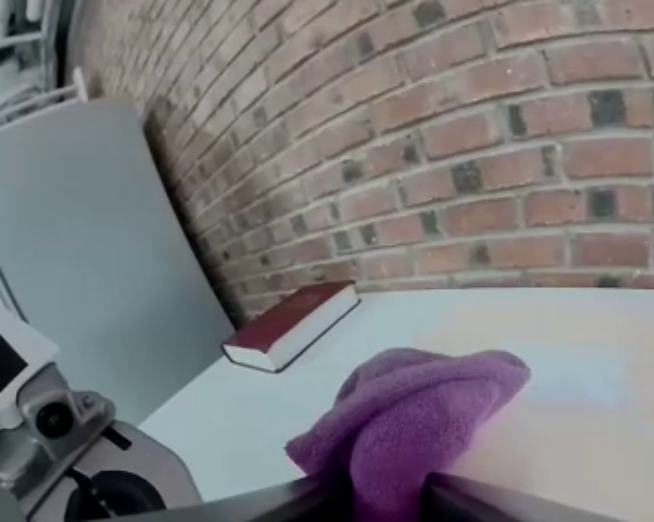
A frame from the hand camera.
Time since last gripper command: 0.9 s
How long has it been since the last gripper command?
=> It has been 0.9 s since the last gripper command.
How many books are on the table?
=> One book
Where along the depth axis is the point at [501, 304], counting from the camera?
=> about 333mm
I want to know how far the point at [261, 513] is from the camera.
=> about 56mm
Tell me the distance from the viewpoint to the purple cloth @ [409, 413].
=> about 87mm
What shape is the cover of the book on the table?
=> Rectangular
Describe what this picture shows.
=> A gripper holds a purple cloth over a white table with a dark red book on it, in front of a brick wall.
